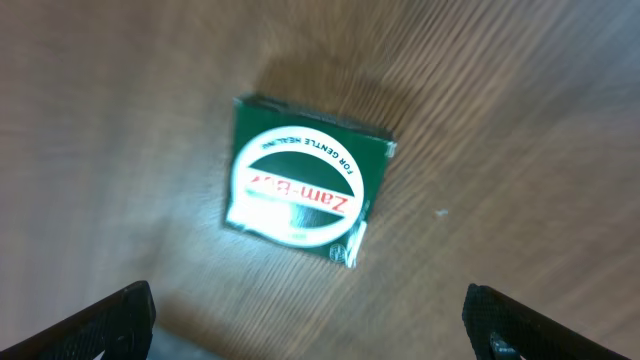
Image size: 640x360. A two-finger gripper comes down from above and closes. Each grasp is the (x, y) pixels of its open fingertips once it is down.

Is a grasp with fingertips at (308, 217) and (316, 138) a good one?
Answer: No

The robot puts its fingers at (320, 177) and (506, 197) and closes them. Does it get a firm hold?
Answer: No

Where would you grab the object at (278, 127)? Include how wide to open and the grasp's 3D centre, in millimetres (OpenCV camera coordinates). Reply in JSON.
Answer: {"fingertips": [[220, 154], [393, 200]], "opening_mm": 90, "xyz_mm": [-6, -1, 163]}

